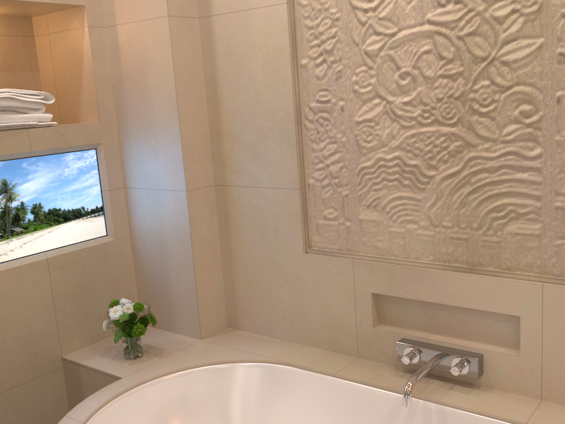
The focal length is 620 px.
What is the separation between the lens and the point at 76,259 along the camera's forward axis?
2.47 m

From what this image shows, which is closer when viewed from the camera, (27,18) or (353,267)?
(353,267)

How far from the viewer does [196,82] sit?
240 cm

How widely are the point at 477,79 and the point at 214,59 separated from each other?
1.03 metres

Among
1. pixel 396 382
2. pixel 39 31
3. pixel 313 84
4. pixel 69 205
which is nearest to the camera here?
pixel 396 382

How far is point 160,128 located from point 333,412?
1223mm

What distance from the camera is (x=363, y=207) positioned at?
2.12 meters

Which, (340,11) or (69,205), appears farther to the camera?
(69,205)

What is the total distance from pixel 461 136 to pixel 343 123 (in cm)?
42

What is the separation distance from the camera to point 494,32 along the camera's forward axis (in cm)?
173

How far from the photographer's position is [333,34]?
2.06 meters

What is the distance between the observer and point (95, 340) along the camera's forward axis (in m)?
2.56

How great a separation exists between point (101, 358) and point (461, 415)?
1.34 meters

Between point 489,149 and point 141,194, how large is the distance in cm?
140

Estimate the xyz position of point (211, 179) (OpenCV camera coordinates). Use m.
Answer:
(-0.28, -0.13, 2.49)

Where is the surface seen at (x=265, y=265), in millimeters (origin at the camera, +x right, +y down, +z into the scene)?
(-66, 208, 2416)

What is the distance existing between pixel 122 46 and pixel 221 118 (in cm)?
48

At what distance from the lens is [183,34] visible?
2.33 metres

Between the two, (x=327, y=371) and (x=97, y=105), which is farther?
(x=97, y=105)

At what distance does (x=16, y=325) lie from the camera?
229cm

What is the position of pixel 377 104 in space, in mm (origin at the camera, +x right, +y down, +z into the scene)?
(306, -347, 2008)

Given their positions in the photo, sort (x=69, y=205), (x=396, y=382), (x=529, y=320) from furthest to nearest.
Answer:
1. (x=69, y=205)
2. (x=396, y=382)
3. (x=529, y=320)

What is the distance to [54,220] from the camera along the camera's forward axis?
2.41m
